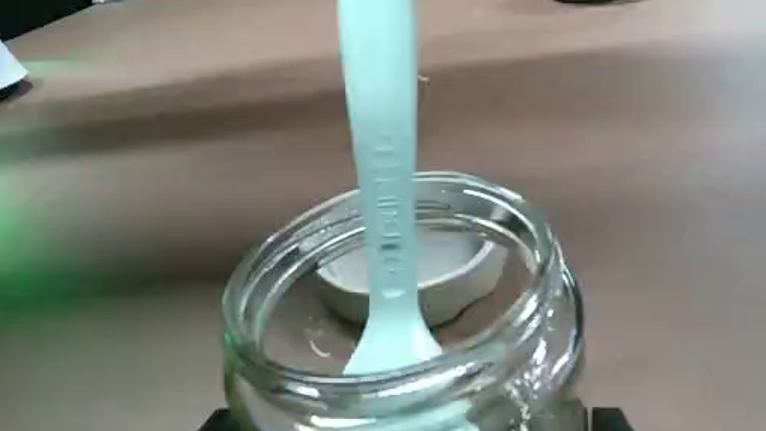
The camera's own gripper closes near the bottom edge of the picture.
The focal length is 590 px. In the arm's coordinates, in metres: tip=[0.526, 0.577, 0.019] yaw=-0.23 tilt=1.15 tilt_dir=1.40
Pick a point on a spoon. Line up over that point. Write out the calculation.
Spoon: pixel (380, 148)
Spot straight below the gripper: (423, 414)
Gap right in the image ≈ 0.001 m
Gap up in the image ≈ 0.016 m
Image right, in the arm's axes = (cos(yaw), sin(yaw)) = (cos(-0.23), sin(-0.23)) = (0.974, -0.228)
Image up, in the arm's axes = (-sin(yaw), cos(yaw)) = (0.228, 0.974)
Move = gap right × image right + gap up × image up = 0.001 × (0.974, -0.228) + 0.016 × (0.228, 0.974) = (0.005, 0.015) m
Goal = tip + move = (0.526, 0.577) + (0.005, 0.015) = (0.531, 0.592) m
Distance to move = √(0.005² + 0.015²) = 0.016 m
Lined up to begin with (within 0.02 m)? 0.016 < 0.02, so yes
